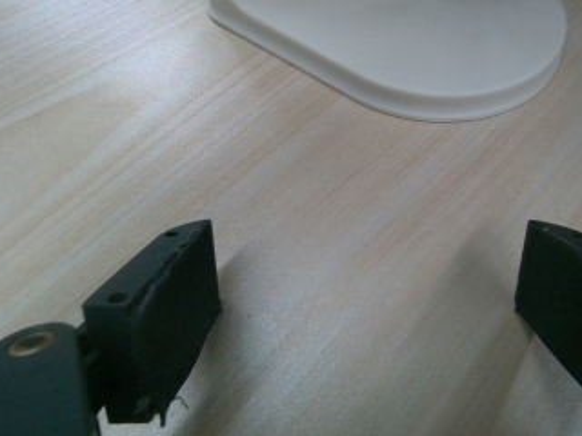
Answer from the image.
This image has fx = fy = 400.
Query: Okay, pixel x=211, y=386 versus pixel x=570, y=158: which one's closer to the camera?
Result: Pixel x=211, y=386
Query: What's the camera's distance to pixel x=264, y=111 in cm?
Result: Approximately 13.9 centimeters
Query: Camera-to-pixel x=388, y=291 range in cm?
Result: Approximately 10.3 centimeters
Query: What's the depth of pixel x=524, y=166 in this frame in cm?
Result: Approximately 11.9 centimeters
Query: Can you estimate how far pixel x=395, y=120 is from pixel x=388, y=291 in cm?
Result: Approximately 6.1 centimeters
